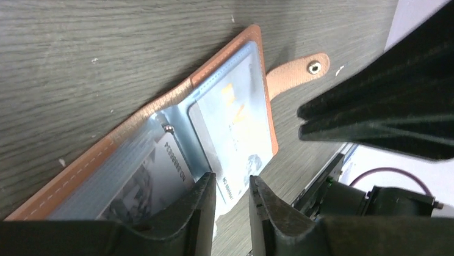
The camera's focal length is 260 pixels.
Prompt: From the wrist camera view, how far is the white VIP card near [160, 180] from the fingertips?
A) 3 centimetres B) 2 centimetres C) 5 centimetres
Response: C

